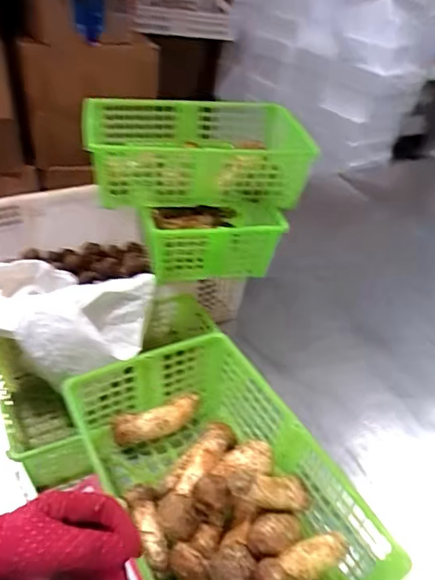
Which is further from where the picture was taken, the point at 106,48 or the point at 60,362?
the point at 106,48

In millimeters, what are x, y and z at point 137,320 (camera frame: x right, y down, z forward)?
(-123, 46, 763)

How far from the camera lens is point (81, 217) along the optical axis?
40.36 inches

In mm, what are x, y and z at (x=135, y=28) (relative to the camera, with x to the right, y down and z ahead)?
(-345, -1105, 2126)

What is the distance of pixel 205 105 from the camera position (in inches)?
35.56

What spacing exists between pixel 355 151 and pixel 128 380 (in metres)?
1.99

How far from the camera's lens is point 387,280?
43.22 inches

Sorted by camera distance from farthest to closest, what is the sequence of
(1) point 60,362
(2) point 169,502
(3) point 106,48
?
(3) point 106,48
(1) point 60,362
(2) point 169,502

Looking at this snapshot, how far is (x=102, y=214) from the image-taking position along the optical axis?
40.31 inches

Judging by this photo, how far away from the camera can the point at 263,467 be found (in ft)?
1.74

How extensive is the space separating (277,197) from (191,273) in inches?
7.37

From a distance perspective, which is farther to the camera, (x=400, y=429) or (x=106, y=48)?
(x=106, y=48)

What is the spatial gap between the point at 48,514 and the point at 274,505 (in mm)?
237

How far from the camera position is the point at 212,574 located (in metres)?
0.45

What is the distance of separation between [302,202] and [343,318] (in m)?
0.85

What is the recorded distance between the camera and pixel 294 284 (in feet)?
3.60

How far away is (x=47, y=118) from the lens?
1.77m

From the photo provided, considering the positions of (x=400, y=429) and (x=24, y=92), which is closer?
(x=400, y=429)

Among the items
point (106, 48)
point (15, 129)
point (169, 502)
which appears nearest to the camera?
point (169, 502)

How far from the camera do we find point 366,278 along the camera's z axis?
1099 mm

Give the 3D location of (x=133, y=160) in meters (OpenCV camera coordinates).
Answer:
(-0.125, -0.194, 0.747)

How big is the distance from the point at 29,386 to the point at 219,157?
18.30 inches

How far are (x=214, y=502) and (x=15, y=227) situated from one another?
29.03 inches
